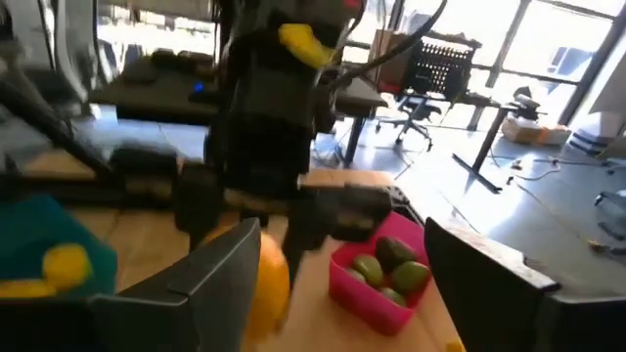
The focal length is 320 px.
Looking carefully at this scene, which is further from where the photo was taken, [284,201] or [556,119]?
[556,119]

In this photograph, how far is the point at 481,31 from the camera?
12.638 ft

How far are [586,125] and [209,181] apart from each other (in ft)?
19.130

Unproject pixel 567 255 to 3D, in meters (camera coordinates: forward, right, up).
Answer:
(2.230, 1.761, -0.557)

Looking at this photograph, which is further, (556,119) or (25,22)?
(556,119)

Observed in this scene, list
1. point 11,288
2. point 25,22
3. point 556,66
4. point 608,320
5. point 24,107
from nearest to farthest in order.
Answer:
point 608,320
point 11,288
point 24,107
point 25,22
point 556,66

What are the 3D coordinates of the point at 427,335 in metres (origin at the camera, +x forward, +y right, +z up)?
(0.424, 0.146, -0.213)

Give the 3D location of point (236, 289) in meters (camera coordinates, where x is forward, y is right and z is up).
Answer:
(0.080, -0.021, -0.028)

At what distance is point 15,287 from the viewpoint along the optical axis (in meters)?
0.325

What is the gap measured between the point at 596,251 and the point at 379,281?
276.7 cm

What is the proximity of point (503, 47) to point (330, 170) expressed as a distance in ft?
14.133

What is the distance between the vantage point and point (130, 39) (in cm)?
273.8

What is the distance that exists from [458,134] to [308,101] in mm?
4364

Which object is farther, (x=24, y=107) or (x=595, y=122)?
(x=595, y=122)

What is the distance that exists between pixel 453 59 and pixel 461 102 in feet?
1.128

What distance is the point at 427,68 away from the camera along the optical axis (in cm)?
220.8

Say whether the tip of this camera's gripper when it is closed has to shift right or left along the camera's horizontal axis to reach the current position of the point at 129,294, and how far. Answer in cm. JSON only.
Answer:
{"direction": "left", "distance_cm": 4.5}

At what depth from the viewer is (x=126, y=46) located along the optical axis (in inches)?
108.57

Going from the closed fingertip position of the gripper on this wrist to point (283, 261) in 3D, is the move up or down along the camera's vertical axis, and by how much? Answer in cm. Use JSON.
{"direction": "down", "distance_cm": 2.5}

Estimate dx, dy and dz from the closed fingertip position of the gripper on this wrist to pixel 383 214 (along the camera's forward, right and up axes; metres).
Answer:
(0.111, 0.034, -0.007)

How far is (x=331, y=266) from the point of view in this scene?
0.426 meters

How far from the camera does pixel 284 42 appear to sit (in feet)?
0.658

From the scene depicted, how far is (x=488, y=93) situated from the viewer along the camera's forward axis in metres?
2.712

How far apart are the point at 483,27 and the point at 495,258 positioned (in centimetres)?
462.3

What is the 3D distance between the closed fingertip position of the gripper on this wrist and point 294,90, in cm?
11.1

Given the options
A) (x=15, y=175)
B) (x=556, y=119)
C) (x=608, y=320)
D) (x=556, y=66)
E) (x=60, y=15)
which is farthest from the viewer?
(x=556, y=119)

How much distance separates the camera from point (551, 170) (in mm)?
3719
